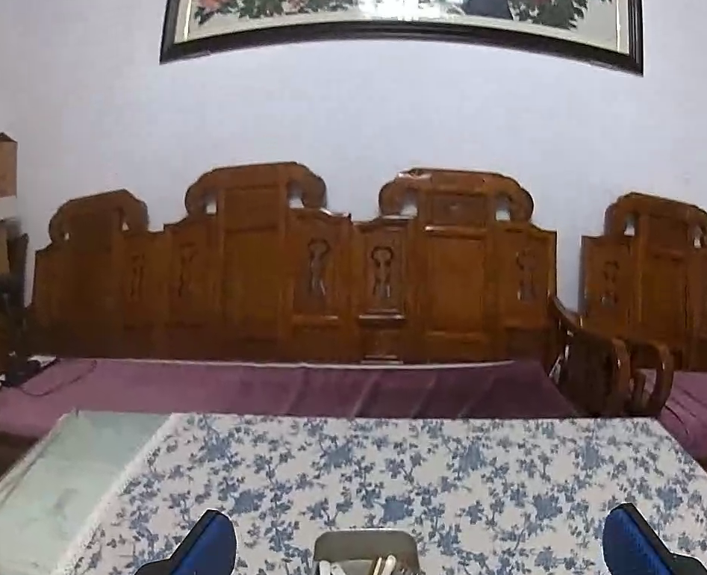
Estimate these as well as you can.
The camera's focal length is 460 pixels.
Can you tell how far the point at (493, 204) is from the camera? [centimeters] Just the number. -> 150.5
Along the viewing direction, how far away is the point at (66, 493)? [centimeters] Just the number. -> 62.7
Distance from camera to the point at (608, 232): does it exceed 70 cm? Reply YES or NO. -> YES
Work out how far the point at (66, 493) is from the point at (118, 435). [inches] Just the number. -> 8.0
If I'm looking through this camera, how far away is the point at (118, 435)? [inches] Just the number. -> 32.4
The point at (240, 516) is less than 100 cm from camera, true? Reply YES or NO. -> YES
